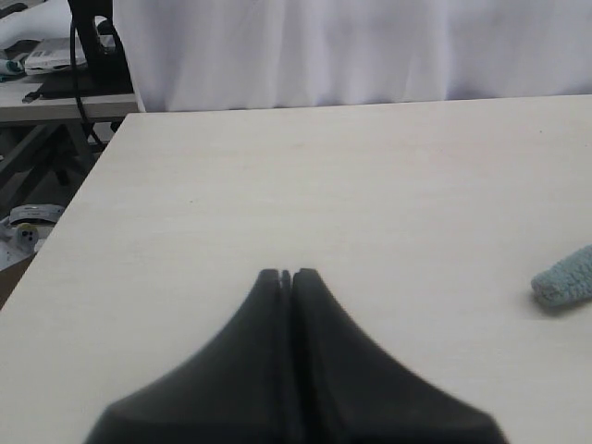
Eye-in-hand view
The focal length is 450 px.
What is the Euclidean distance between point x=94, y=328 and the cluttered grey bench seen at x=46, y=92 in centimetres?
=> 54.4 cm.
So how far away from us is the cluttered grey bench seen at x=46, y=92 in this picture in centimetres?
=> 74.0 cm.
How do point x=512, y=268 and point x=459, y=133 compare, which is closer to the camera?
=> Point x=512, y=268.
Figure out whether point x=339, y=55 or point x=228, y=340 is nearer the camera.
=> Point x=228, y=340.
point x=452, y=385 vs point x=94, y=328, which is further away
=> Point x=94, y=328.
I'd like the distance from the camera to point x=99, y=180. (in centimetres)
=> 50.8 cm.
how far apart point x=512, y=268 and point x=99, y=180
(in centimetres)
=> 42.3 cm.
Between point x=452, y=385 and point x=228, y=340, how far is it in centimetres?
=> 25.6 cm.
